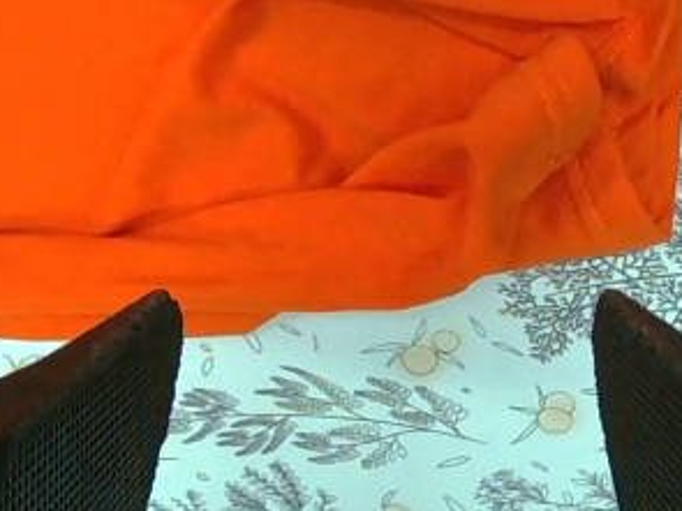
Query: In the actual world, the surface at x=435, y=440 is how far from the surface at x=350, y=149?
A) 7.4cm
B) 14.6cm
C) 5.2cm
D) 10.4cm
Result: D)
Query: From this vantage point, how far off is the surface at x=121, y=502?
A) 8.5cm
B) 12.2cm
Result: B)
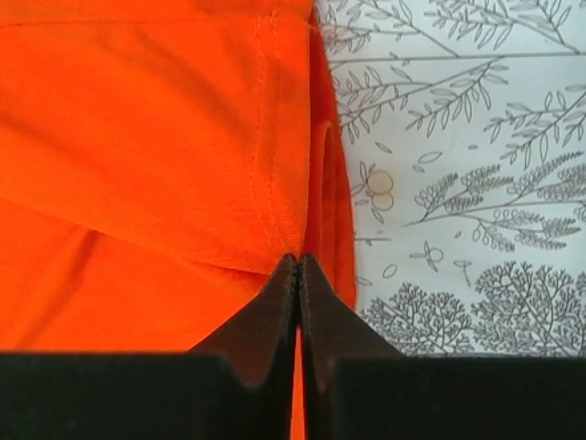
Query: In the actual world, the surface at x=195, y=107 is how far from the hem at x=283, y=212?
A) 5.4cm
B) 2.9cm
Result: A)
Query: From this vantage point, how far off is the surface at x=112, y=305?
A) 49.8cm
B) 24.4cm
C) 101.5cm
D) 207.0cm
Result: B)
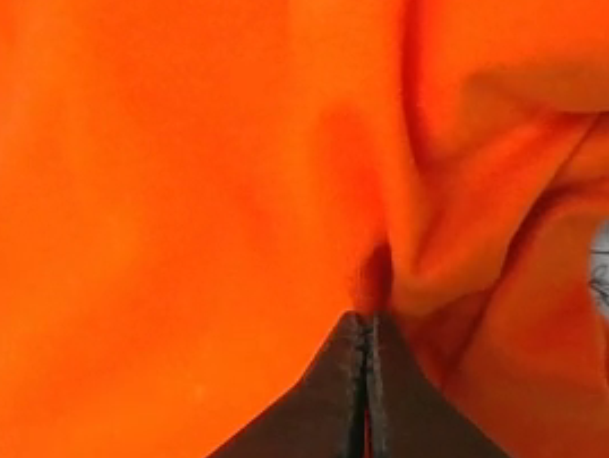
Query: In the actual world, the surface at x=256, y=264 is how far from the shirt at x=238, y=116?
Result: 2.7cm
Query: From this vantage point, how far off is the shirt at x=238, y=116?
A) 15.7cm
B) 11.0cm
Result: A)
